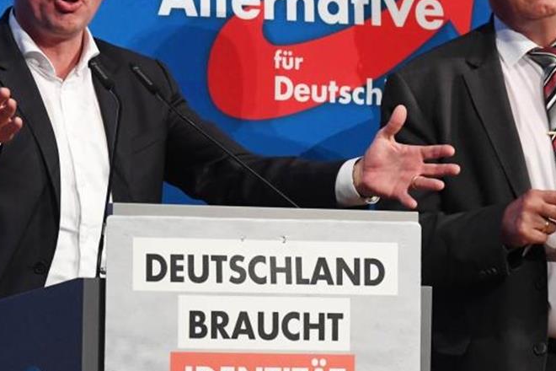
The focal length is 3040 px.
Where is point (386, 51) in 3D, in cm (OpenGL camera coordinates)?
(27, 34, -769)

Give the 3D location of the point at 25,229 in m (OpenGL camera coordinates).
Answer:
(-0.55, -0.10, -6.60)

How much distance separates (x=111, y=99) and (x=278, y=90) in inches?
28.1

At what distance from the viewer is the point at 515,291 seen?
634 centimetres

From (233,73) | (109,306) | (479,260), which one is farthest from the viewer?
(233,73)

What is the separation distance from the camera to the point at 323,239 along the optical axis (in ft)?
12.3

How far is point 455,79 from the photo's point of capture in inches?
270

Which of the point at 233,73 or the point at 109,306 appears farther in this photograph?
the point at 233,73

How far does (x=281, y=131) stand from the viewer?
24.8 feet

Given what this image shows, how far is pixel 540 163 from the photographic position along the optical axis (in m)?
6.63

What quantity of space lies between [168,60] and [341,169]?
1471mm

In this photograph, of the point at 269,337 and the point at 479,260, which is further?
the point at 479,260

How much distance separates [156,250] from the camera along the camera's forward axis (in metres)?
3.68

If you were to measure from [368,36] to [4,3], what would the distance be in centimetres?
101

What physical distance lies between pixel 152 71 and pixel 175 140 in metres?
0.25

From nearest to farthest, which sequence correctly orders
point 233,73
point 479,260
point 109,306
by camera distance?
1. point 109,306
2. point 479,260
3. point 233,73

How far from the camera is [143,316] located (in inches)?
144

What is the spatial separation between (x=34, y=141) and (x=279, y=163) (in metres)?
0.54

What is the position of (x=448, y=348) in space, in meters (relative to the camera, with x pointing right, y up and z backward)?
(0.36, -0.34, -6.43)

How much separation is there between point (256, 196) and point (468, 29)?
3.60 ft

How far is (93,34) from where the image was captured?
7289 mm

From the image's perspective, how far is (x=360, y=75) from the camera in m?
7.65

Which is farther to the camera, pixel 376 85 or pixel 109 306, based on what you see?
pixel 376 85
